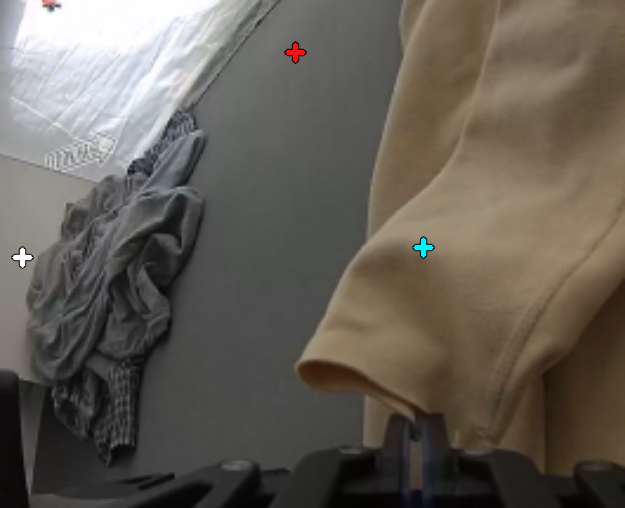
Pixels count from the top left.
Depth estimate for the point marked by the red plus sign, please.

roughly 547 millimeters

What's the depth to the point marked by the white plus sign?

roughly 857 millimeters

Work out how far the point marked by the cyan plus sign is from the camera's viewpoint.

roughly 165 millimeters

